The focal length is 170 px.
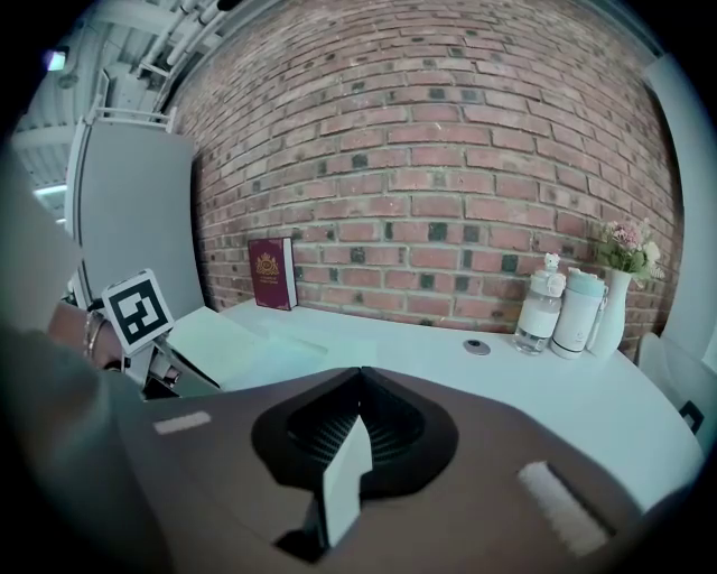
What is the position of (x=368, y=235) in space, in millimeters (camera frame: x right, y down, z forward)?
(16, -118, 401)

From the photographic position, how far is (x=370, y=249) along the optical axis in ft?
1.34

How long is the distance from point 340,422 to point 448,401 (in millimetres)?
62

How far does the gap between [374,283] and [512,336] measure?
14.60 inches

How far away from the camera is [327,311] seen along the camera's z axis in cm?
49.6

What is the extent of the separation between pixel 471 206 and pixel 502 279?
18.1 centimetres

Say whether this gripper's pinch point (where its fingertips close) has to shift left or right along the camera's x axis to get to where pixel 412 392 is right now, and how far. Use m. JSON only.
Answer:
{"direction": "right", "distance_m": 0.032}

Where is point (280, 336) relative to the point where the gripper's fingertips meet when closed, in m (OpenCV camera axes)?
(-0.163, 0.057, 0.222)

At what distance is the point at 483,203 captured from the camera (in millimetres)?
299

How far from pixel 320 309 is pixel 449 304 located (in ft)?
1.18

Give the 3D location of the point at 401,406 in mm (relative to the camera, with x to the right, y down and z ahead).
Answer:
(19, 56, 67)

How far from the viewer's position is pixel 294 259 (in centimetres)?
48.7

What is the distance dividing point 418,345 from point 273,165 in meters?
0.63

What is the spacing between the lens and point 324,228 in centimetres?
43.0

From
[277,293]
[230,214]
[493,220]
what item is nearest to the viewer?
[493,220]

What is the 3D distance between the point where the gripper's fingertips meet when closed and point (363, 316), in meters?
0.36

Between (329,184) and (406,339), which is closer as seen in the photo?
(406,339)

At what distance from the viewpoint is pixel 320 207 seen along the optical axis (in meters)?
0.42

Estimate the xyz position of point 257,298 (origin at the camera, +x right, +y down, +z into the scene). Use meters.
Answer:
(-0.349, 0.048, 0.514)

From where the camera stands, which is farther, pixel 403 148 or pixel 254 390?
pixel 403 148

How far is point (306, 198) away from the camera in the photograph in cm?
42.2

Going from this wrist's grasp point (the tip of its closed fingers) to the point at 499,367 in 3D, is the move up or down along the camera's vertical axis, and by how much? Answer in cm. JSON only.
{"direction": "down", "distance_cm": 9.9}

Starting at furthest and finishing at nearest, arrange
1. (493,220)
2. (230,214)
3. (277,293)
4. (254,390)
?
(230,214), (277,293), (493,220), (254,390)

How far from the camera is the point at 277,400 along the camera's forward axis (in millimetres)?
60

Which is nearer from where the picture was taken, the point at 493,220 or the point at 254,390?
the point at 254,390

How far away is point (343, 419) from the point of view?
86 mm

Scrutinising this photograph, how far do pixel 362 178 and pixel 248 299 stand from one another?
0.61m
